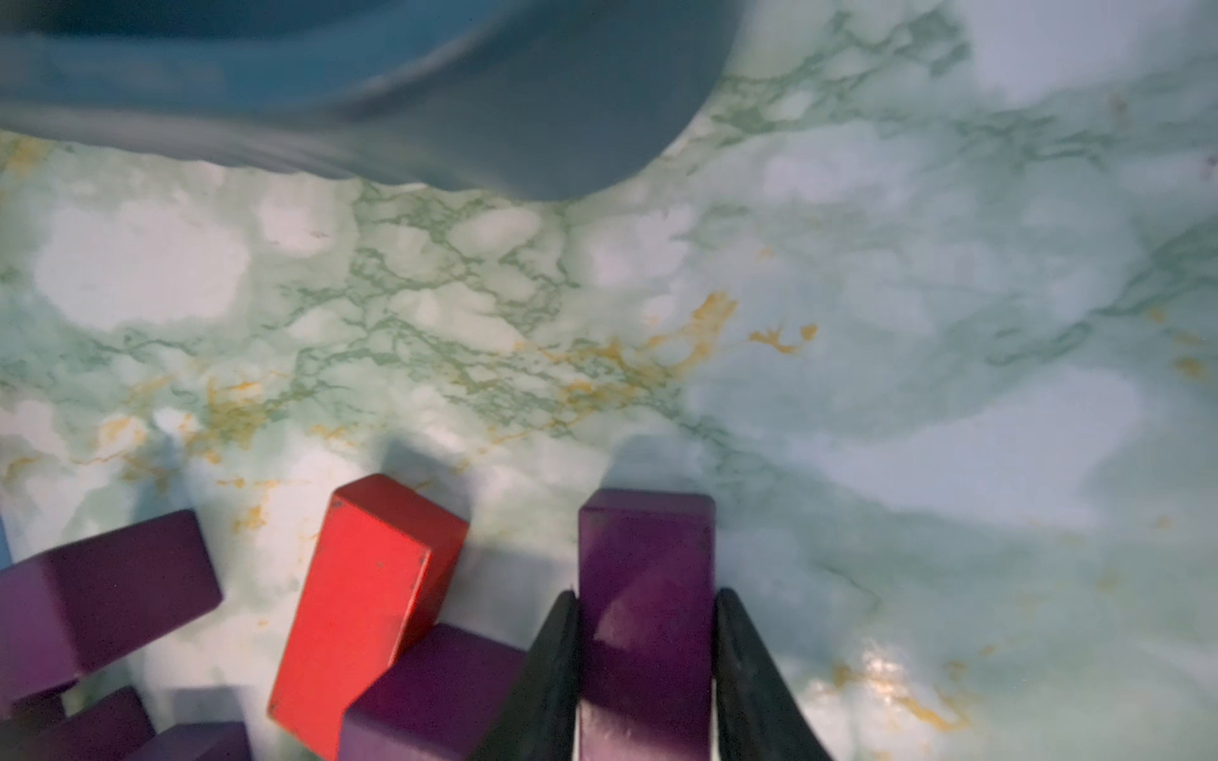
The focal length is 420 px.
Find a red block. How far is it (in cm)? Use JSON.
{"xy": [368, 594], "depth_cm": 10.1}
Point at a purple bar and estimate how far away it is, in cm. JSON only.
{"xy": [644, 548], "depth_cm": 8.6}
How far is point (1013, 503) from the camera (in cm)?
8.8
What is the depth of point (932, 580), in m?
0.092
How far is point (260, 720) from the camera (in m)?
0.128
